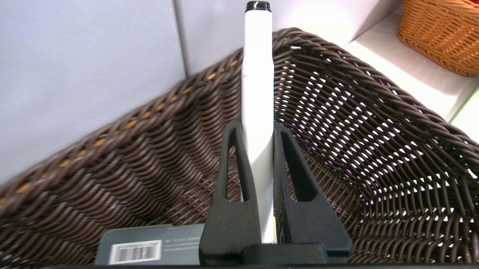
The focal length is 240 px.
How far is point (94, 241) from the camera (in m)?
0.180
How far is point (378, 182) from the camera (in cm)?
21.2
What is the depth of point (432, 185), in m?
0.174
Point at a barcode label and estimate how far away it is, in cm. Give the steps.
Location: (149, 249)
Edges: (110, 254), (161, 250)
Size in the image = √((161 - 110)² + (254 - 250)²) = 51 px
True size ≈ 3.6 cm
Distance = focal length × true size / size in the image = 240 × 3.6 / 51 = 16.9 cm
